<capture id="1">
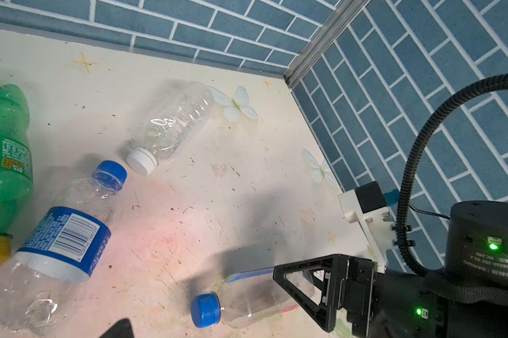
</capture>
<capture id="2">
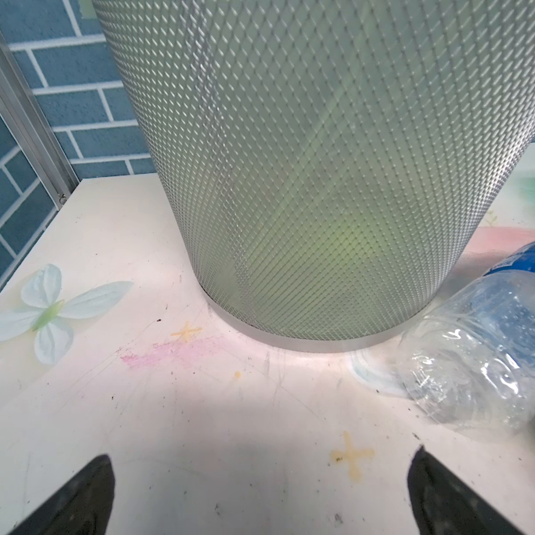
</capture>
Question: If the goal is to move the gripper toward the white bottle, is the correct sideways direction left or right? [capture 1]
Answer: Left

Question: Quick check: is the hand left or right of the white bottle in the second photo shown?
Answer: Left

